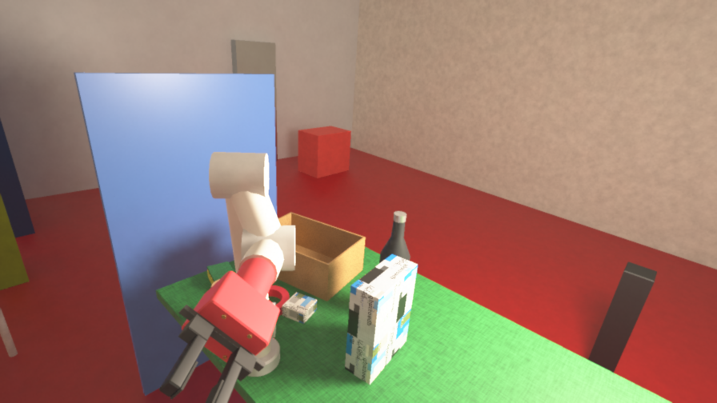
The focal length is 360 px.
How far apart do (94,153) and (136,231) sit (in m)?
0.30

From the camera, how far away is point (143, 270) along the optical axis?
4.326 ft

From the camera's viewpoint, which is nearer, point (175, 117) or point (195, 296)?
point (195, 296)

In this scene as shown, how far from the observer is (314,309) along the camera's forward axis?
0.97m

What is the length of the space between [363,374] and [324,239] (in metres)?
0.53

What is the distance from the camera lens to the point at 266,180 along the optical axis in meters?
0.56

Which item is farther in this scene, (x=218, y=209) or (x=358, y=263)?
(x=218, y=209)

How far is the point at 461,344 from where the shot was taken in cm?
90.8

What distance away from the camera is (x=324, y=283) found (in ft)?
3.31

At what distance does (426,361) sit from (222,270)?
0.62 meters

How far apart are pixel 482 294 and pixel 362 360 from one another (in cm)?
170.7

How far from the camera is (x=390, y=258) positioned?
0.83 meters

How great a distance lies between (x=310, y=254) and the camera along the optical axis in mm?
1248

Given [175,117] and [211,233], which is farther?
[211,233]

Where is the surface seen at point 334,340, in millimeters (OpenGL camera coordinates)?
(-58, -340, -892)

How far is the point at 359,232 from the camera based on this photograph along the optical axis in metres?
2.95

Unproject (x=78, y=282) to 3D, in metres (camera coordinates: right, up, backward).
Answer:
(-1.632, -0.473, -2.119)
